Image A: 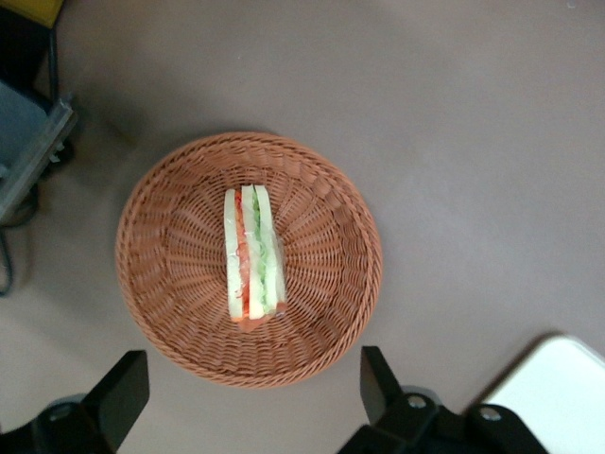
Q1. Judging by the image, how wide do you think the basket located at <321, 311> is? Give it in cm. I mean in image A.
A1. 29.1 cm

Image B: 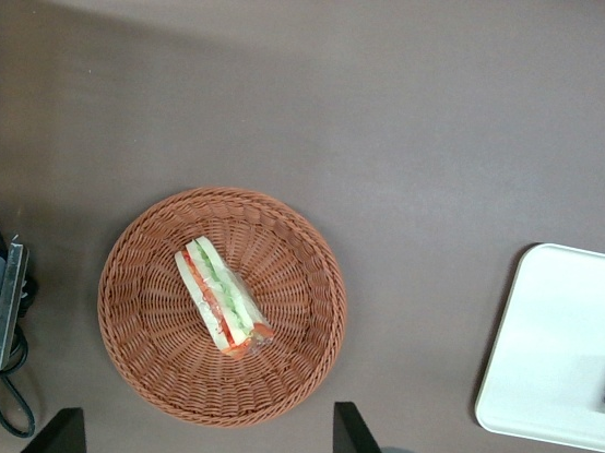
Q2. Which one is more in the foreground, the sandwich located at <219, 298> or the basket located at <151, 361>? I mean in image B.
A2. the sandwich

